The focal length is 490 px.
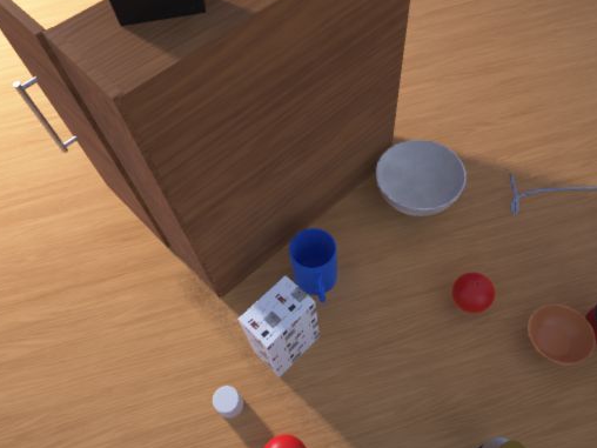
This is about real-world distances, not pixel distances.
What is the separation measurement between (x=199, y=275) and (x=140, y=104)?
45.6 cm

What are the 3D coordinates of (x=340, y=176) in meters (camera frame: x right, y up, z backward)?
(0.079, 0.088, -0.924)

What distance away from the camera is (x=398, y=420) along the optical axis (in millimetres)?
751

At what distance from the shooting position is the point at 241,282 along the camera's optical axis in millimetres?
905

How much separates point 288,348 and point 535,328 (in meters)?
0.416

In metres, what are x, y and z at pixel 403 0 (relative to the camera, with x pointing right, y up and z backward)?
(0.154, 0.325, -0.722)

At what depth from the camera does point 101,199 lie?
40.91 inches

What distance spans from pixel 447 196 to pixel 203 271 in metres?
0.487

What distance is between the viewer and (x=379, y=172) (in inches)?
37.44

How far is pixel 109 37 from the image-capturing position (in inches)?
21.42

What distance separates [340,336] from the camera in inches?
32.77

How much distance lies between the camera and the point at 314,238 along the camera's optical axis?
2.818 ft

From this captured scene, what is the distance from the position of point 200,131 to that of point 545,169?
735mm

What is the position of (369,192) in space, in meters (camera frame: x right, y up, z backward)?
(0.145, 0.064, -0.993)

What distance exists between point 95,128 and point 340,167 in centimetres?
42.0

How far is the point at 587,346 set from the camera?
2.517 feet

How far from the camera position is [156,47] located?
52.8cm
